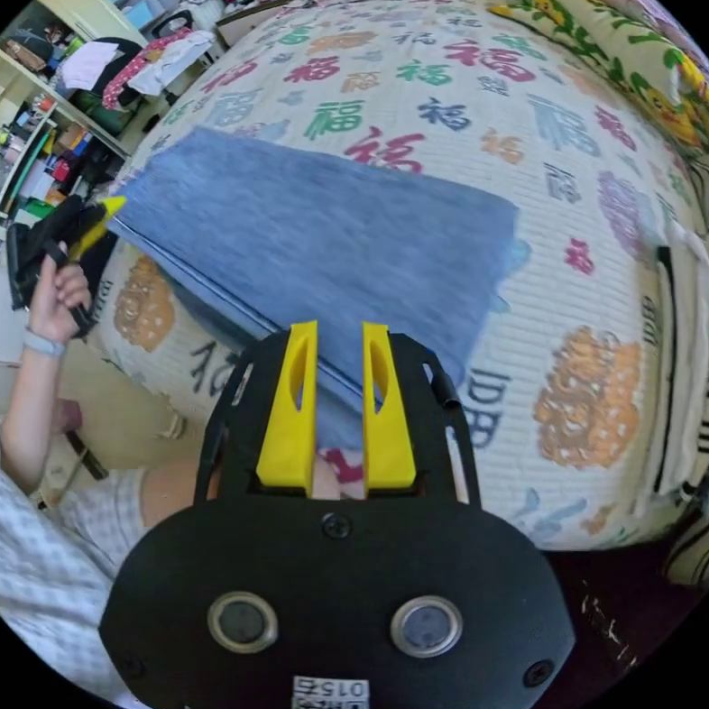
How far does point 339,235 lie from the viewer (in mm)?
222

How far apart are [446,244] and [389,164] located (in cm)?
13.1

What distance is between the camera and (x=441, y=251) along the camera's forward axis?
218 mm

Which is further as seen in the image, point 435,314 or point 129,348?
point 129,348

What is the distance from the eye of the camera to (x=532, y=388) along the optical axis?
0.689 feet

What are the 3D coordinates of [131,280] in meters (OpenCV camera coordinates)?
(-0.376, -0.115, 0.313)

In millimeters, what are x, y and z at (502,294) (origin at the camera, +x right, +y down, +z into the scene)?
(145, -55, 219)

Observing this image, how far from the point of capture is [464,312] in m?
0.216

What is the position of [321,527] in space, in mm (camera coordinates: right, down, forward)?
(-7, 37, 47)

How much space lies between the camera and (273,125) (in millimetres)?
285

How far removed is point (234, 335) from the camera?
0.265m

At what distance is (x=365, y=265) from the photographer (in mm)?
222

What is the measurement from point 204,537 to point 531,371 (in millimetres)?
264

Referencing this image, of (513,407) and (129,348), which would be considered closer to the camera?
(513,407)

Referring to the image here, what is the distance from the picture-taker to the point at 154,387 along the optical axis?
0.958 feet

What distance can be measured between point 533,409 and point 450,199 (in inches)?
8.84

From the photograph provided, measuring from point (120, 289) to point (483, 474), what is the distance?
584 mm

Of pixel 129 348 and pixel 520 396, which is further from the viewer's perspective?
pixel 129 348

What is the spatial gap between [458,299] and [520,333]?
0.073 m

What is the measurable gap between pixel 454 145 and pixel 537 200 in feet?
0.398

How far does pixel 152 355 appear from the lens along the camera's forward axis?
0.945 ft
